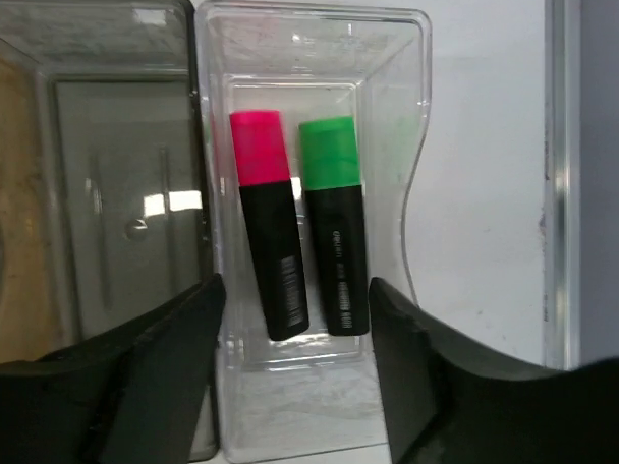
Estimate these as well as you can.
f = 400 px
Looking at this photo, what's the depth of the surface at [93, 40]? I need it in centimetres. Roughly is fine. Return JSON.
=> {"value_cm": 15}
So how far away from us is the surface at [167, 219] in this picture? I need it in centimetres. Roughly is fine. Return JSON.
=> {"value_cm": 19}
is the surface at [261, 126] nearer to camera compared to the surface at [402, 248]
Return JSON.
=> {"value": true}
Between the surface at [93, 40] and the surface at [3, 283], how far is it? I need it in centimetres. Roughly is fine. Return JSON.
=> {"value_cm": 10}
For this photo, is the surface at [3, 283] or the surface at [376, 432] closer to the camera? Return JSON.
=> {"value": "surface at [3, 283]"}
